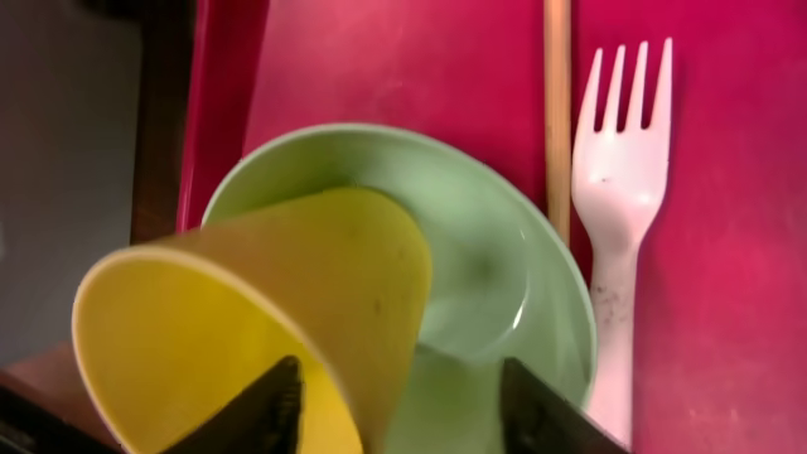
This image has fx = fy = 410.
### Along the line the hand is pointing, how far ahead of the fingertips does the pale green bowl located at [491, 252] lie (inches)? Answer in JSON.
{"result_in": 2.2}

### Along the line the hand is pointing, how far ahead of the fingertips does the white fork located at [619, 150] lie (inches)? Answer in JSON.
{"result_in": 1.8}

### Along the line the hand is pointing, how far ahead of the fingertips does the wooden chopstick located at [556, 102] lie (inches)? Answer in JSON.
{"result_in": 2.1}

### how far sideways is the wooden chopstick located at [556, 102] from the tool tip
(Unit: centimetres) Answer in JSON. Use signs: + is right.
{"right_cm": 4.6}

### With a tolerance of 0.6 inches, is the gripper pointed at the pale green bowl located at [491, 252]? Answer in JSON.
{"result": false}

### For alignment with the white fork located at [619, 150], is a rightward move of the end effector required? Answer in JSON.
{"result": true}

